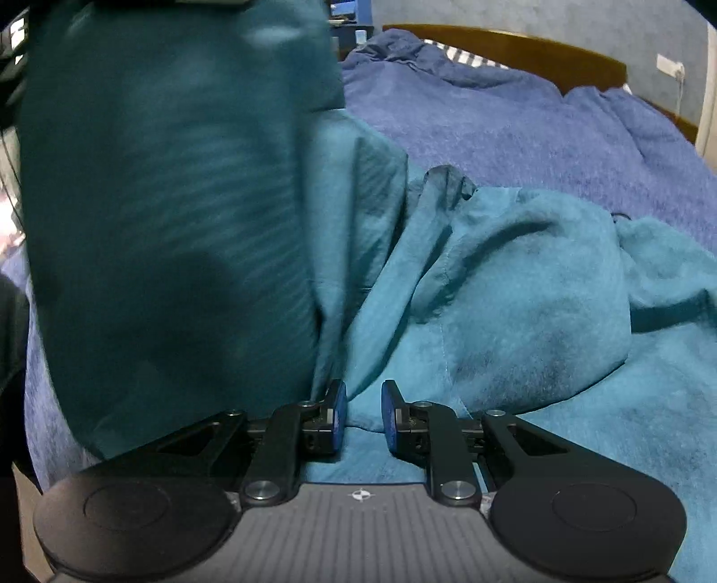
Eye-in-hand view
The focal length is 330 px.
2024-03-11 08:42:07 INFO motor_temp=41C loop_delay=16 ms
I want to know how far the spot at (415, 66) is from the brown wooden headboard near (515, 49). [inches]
24.3 inches.
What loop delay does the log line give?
The log line gives a loop delay of 16 ms.
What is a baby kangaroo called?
A joey
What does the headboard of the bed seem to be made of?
The headboard seems to be made of wood.
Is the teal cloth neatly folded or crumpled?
The teal cloth is crumpled.
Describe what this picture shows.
A two-fingered black and grey gripper is in front of rumpled teal fabric on a bed with a bluish-purple cover, with a brown headboard against a grey wall behind.
